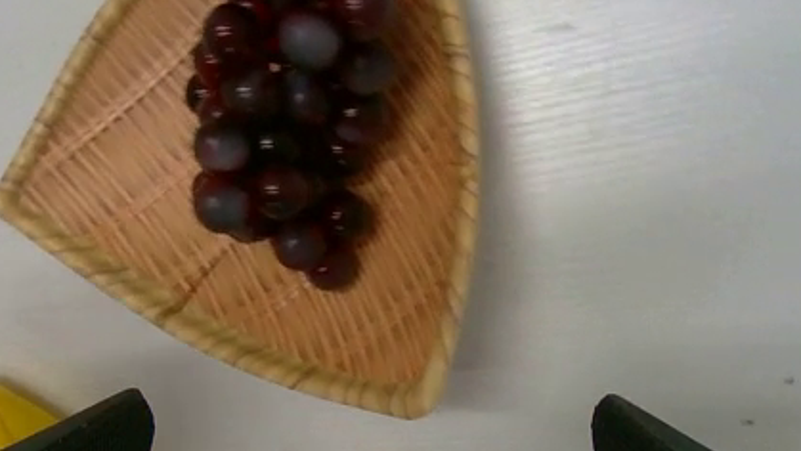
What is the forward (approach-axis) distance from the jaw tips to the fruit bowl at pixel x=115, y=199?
173 mm

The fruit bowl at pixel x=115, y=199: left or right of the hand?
Left

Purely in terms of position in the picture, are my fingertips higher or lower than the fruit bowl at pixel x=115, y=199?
Lower

